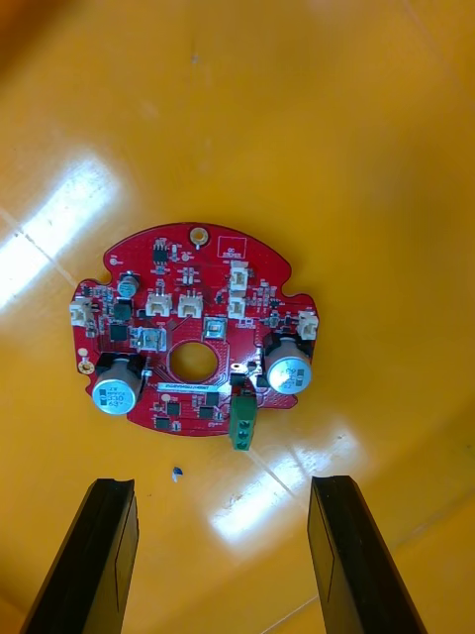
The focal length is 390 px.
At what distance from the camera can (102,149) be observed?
138 mm

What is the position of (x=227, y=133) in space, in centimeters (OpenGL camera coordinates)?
(0.0, 6.2, -13.7)

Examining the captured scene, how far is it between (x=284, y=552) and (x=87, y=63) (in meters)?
0.22

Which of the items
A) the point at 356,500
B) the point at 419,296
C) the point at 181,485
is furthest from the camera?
the point at 181,485

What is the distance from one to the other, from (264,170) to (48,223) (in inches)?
3.24

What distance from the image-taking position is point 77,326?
5.66 inches

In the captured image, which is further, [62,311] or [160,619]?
[160,619]

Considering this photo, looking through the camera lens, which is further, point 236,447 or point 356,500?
point 236,447

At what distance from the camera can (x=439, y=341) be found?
158 mm

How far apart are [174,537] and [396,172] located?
185 millimetres

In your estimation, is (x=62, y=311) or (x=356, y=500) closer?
(x=356, y=500)

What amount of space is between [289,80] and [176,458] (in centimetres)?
15.6

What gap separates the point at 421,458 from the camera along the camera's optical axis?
0.17 m

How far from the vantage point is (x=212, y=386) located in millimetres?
156

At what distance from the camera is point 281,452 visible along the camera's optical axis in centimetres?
17.1

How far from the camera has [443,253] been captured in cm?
14.8

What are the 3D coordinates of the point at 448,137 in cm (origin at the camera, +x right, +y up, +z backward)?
(7.9, 6.1, -13.7)

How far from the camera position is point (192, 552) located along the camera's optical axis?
185 mm

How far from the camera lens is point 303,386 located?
0.14 metres

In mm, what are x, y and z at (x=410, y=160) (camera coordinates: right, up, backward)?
(66, 53, -139)

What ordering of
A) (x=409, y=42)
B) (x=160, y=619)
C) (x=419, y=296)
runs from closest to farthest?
(x=409, y=42) < (x=419, y=296) < (x=160, y=619)

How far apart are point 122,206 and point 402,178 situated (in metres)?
0.10

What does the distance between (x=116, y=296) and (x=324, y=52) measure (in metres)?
0.11
